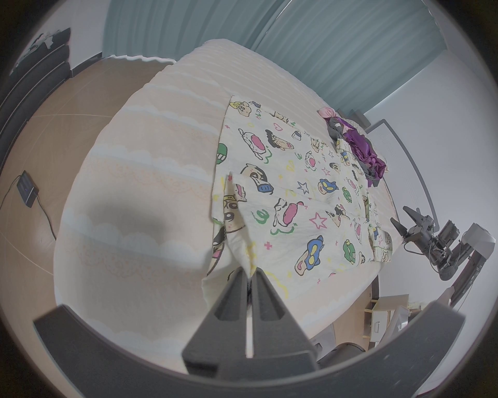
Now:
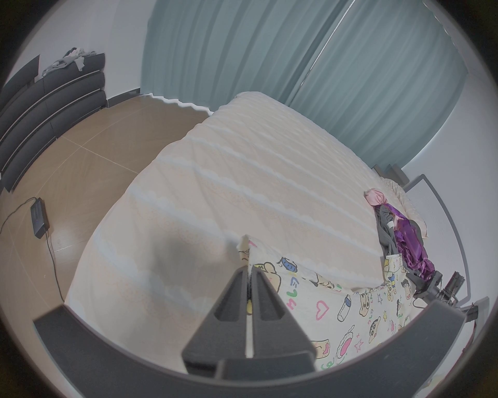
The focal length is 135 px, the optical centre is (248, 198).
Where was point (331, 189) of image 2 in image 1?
[285, 94]
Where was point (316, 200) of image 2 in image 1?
[273, 93]
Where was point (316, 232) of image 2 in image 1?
[273, 102]
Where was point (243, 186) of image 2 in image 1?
[226, 76]
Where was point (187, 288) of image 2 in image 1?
[207, 96]
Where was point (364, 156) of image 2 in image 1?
[327, 100]
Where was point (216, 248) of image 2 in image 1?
[218, 89]
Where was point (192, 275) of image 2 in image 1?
[208, 93]
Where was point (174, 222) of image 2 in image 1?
[193, 79]
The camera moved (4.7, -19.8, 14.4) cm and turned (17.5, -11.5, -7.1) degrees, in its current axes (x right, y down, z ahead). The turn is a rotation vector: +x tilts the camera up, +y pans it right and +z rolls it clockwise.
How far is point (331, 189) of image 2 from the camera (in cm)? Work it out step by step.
Match in image 1: (285, 94)
Lens distortion: too large to triangulate
Depth ≈ 31.7 cm
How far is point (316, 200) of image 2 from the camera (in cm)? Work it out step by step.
Match in image 1: (273, 93)
Lens distortion: too large to triangulate
Depth ≈ 25.7 cm
